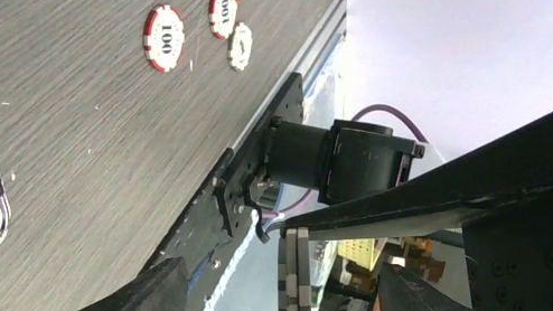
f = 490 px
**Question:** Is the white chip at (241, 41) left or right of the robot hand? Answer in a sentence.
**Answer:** Compared with the jaws, the white chip at (241, 41) is off to the left.

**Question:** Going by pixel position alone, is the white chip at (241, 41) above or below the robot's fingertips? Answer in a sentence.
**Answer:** In the 2D image, the white chip at (241, 41) is above the robot's fingertips.

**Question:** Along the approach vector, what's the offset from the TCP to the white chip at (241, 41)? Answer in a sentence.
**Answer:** Along where the gripper points, the separation between its tips and the white chip at (241, 41) is 27.8 cm.

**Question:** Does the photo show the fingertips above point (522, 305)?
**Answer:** Yes.

